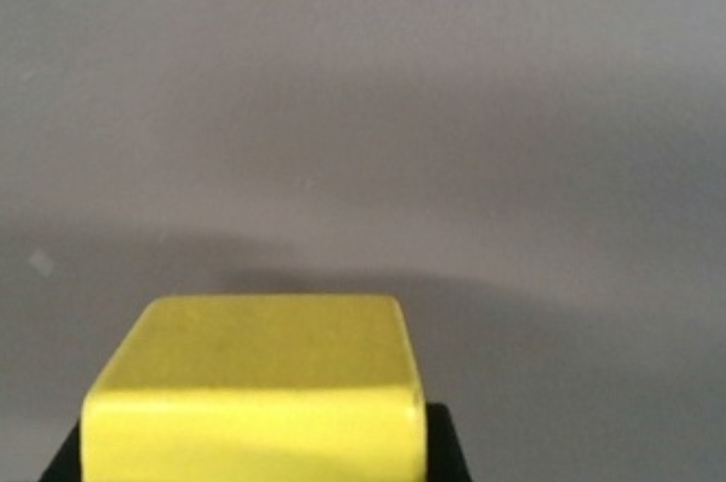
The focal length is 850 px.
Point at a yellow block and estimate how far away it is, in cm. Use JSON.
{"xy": [253, 423], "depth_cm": 12.5}
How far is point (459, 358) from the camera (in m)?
0.21
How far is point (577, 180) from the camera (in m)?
0.20
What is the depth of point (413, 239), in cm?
20.3
